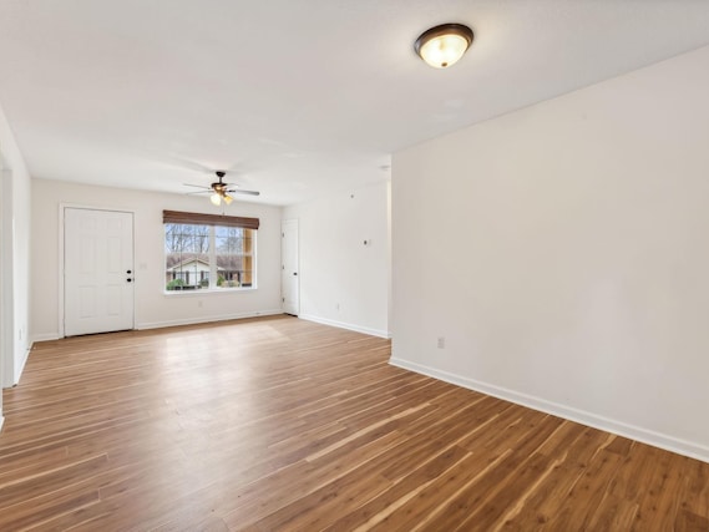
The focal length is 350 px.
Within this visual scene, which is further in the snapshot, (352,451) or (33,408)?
(33,408)

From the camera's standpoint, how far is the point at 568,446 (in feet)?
7.80

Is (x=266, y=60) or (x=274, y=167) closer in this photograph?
(x=266, y=60)

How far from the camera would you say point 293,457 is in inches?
88.8

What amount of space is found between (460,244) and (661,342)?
1.72m

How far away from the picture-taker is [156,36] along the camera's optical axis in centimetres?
204

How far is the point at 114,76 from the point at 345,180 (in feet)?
11.4

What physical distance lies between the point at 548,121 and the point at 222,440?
357 centimetres

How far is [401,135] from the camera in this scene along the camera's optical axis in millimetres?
3624

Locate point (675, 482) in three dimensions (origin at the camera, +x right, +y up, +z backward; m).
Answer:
(1.87, -1.26, -1.99)

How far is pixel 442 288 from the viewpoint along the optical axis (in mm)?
3673

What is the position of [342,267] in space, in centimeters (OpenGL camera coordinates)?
(-23, -2, -657)

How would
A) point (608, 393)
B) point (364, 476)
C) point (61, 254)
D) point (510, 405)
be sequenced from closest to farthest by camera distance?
1. point (364, 476)
2. point (608, 393)
3. point (510, 405)
4. point (61, 254)

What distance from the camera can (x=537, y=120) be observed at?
2934mm

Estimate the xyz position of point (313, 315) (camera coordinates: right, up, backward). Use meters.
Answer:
(-0.86, -1.05, -7.29)

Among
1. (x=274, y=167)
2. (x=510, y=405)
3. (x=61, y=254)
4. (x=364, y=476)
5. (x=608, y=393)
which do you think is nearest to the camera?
(x=364, y=476)

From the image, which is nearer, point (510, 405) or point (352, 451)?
point (352, 451)

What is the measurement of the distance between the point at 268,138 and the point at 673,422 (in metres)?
4.15

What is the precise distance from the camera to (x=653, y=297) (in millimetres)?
2378

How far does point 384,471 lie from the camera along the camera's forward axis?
2106mm

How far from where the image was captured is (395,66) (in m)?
2.36

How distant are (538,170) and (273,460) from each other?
9.95ft

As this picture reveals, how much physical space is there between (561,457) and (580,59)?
2634mm
